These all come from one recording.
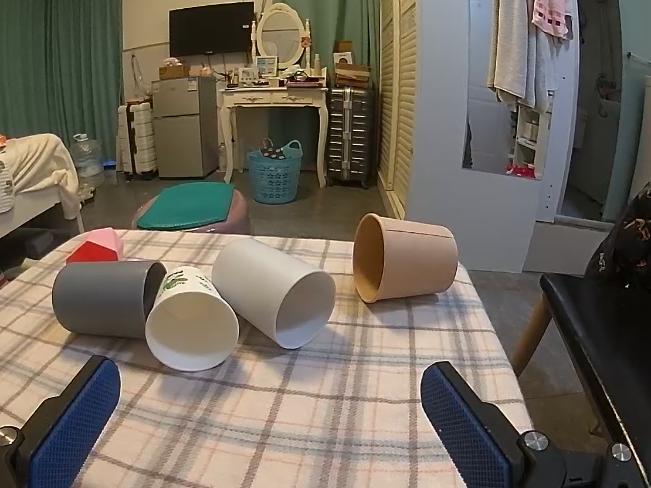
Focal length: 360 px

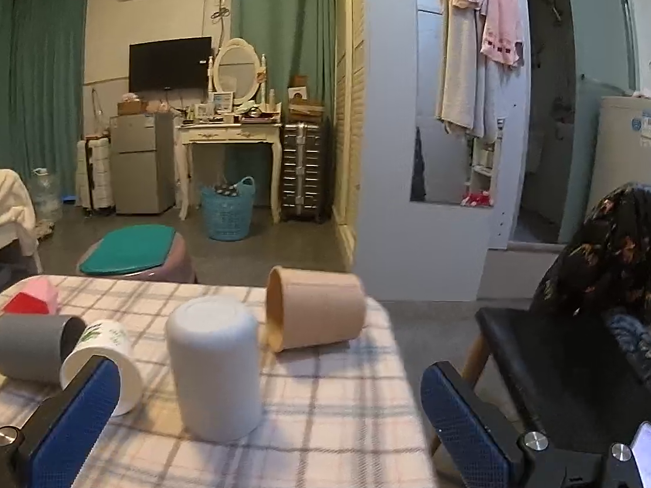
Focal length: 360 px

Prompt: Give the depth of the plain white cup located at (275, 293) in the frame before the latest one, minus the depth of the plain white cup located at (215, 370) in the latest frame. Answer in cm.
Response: 4.1 centimeters.

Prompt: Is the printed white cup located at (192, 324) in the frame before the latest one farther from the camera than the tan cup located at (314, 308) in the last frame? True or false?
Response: False.

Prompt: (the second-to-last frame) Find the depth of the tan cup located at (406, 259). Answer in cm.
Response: 32.0 centimeters.

